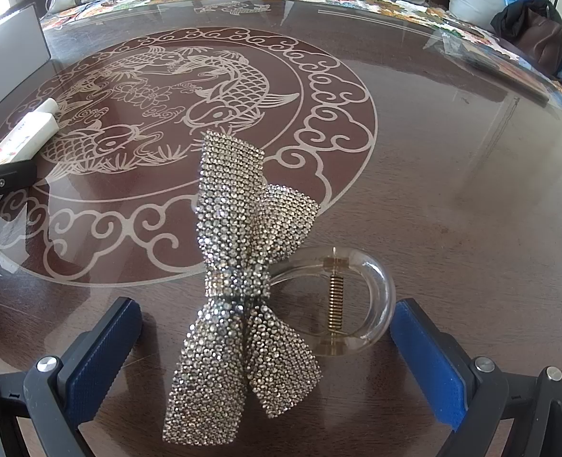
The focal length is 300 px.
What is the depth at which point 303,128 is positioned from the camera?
18.0 centimetres

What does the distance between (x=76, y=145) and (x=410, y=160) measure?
8.95 inches

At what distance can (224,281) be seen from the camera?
0.272 feet

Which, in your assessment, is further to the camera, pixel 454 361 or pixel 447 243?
pixel 447 243

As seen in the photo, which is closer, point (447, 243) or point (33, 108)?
point (447, 243)

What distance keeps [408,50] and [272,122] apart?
0.24 meters

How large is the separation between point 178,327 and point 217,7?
45.9 cm

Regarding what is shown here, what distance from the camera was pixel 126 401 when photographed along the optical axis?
0.09m

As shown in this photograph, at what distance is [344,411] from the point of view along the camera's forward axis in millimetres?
94

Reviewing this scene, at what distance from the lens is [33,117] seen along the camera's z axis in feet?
0.53

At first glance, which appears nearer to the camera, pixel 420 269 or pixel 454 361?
pixel 454 361

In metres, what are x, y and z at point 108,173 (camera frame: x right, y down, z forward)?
(-0.103, -0.032, 0.153)

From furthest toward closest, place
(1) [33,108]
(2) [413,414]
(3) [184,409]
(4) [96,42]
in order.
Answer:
(4) [96,42], (1) [33,108], (2) [413,414], (3) [184,409]

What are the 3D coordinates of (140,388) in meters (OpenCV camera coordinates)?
(-0.053, 0.063, 0.093)

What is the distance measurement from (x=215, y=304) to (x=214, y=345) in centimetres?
1.2

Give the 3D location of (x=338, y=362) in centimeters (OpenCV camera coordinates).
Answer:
(2.3, 5.2, 10.5)

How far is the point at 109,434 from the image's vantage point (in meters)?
0.08

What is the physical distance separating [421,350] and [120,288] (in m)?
0.12

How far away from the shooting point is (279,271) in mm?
119

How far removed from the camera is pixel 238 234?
0.287ft

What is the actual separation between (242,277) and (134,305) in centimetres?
5.1

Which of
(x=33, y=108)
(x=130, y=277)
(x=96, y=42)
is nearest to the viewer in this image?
(x=130, y=277)

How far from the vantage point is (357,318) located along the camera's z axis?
115mm
